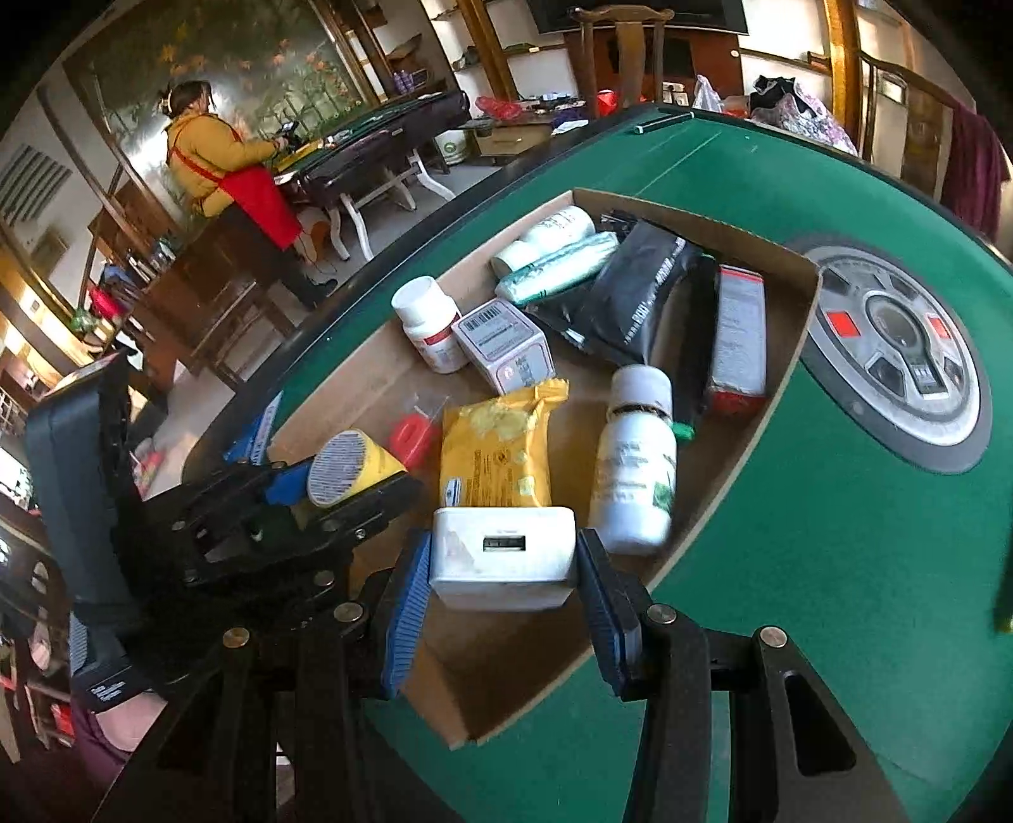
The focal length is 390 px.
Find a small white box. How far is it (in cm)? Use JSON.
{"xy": [497, 335], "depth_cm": 19.3}
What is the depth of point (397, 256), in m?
0.35
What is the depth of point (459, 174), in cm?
230.5
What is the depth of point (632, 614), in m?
0.08
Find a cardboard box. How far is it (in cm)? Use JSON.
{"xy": [480, 670], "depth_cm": 14.8}
